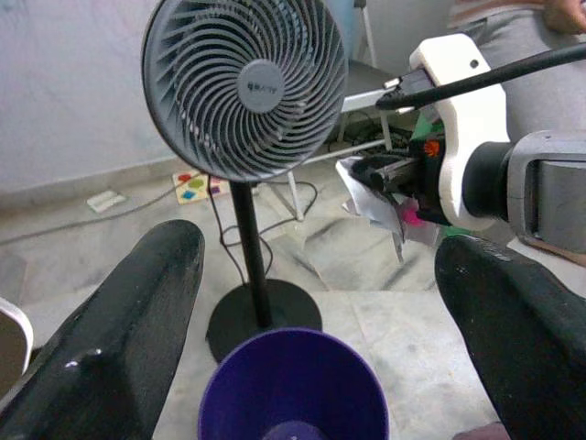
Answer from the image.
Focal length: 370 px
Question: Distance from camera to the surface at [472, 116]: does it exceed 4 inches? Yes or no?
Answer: yes

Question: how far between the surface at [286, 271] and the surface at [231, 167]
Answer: 24.3 inches

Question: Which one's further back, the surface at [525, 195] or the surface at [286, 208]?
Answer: the surface at [286, 208]

